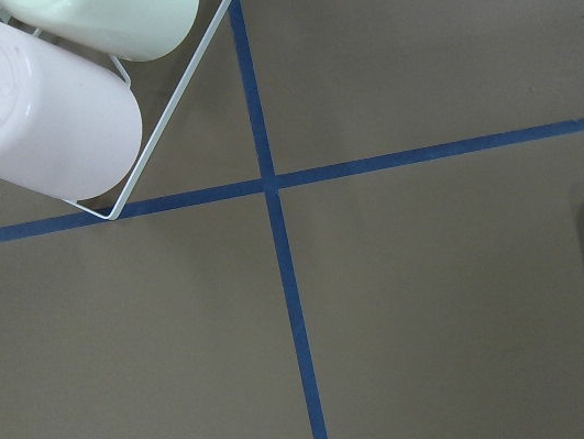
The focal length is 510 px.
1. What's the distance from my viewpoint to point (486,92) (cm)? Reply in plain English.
From the viewpoint of this photo, point (486,92) is 37.7 cm away.
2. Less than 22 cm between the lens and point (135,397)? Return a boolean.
false
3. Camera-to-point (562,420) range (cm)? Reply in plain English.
From the viewpoint of this photo, point (562,420) is 36.5 cm away.
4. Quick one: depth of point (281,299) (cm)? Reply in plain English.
Along the camera's viewing axis, point (281,299) is 36.2 cm out.
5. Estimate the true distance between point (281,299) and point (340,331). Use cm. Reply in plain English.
A straight line from point (281,299) to point (340,331) would be 4.8 cm long.
